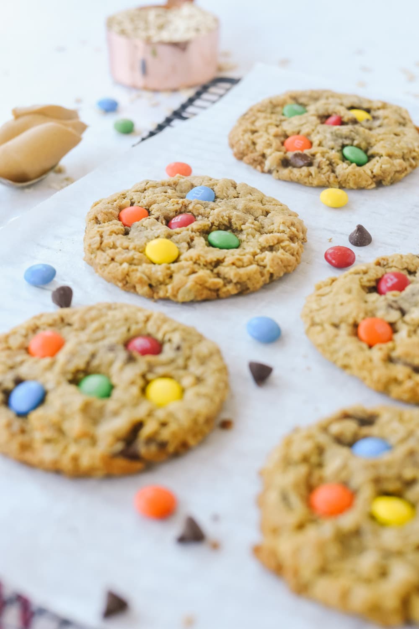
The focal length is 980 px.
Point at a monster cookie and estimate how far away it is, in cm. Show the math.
Pixel: (192, 239)
Edge pixels: (84, 239), (305, 239)
Size in pixels = 305 - 84 = 221 px
Real size ≈ 9.0 cm
Distance from the camera = focal length * real size / size in pixels = 980 * 9.0 / 221 = 39.9 cm
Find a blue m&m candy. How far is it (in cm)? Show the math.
Pixel: (371, 447)
Edge pixels: (352, 449), (390, 445)
Size in pixels = sqrt((390 - 352)^2 + (449 - 445)^2) = 38 px
Real size ≈ 1.2 cm
Distance from the camera = focal length * real size / size in pixels = 980 * 1.2 / 38 = 30.9 cm
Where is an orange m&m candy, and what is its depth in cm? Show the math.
Pixel: (331, 499)
Edge pixels: (309, 503), (353, 495)
Size in pixels = sqrt((353 - 309)^2 + (503 - 495)^2) = 45 px
Real size ≈ 1.3 cm
Distance from the camera = focal length * real size / size in pixels = 980 * 1.3 / 45 = 28.3 cm
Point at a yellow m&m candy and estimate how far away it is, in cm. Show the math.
Pixel: (392, 511)
Edge pixels: (371, 507), (414, 514)
Size in pixels = sqrt((414 - 371)^2 + (514 - 507)^2) = 44 px
Real size ≈ 1.3 cm
Distance from the camera = focal length * real size / size in pixels = 980 * 1.3 / 44 = 29.0 cm
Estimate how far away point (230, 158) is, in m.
0.475
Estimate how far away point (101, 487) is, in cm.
30.6
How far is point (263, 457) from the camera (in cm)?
31.6
